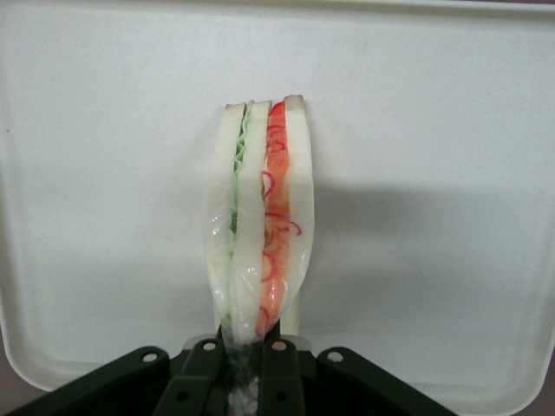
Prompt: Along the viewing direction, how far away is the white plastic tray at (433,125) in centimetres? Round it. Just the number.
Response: 20

